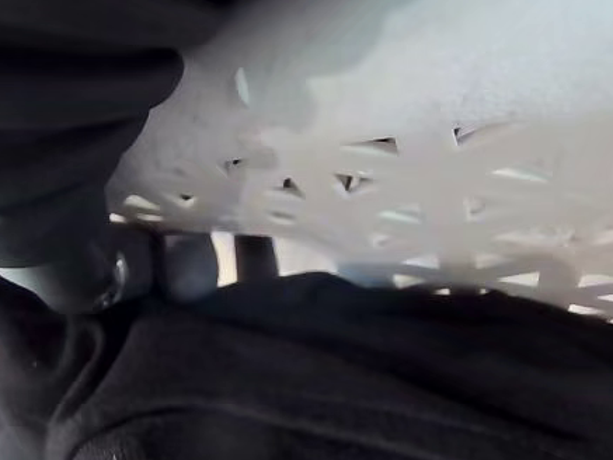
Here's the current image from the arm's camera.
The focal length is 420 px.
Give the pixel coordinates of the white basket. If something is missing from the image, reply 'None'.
column 488, row 76

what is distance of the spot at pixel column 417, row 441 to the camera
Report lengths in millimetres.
86 mm

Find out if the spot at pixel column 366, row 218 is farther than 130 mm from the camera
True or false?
False

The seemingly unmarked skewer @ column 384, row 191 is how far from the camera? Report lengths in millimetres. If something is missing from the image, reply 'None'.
None

